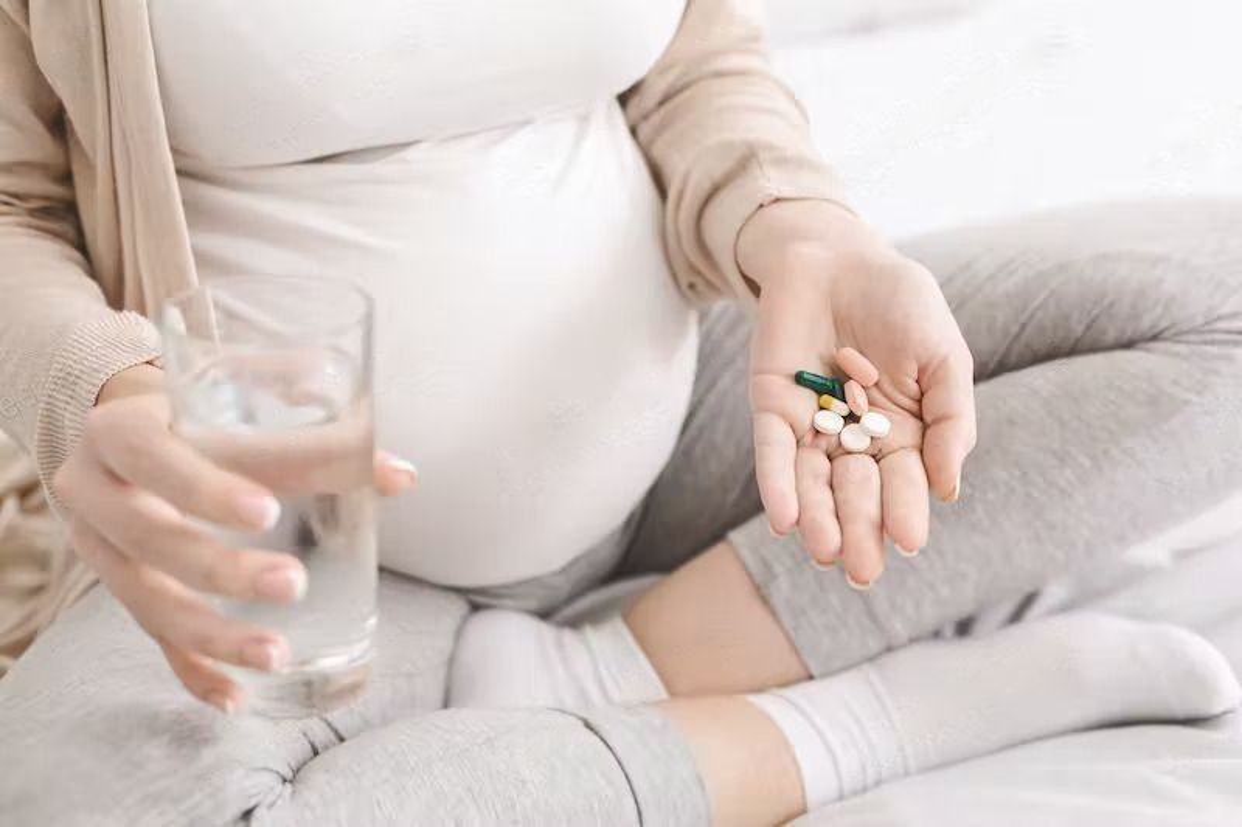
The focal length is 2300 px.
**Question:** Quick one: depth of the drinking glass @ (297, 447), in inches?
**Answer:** 28.4 inches

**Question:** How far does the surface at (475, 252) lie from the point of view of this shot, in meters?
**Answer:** 0.970 meters

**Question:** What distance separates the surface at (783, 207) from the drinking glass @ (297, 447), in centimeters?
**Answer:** 33.6 centimeters

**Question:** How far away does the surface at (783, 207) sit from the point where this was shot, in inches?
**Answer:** 39.1 inches

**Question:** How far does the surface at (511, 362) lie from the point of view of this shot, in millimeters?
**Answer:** 981 millimeters

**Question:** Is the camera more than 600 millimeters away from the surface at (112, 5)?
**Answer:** yes

